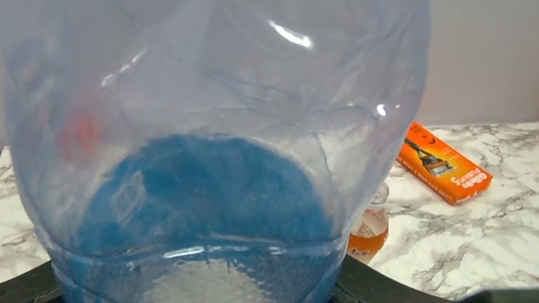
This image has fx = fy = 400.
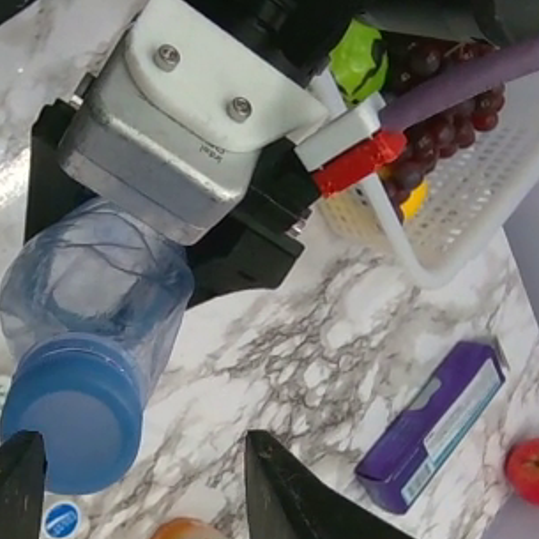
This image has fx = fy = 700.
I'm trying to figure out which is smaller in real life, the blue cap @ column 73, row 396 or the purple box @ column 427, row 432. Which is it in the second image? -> blue cap
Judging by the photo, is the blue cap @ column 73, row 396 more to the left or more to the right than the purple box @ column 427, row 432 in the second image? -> left
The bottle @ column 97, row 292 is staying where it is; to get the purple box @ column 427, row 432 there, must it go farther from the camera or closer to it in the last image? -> closer
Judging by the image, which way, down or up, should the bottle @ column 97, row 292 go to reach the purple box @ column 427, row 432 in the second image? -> down
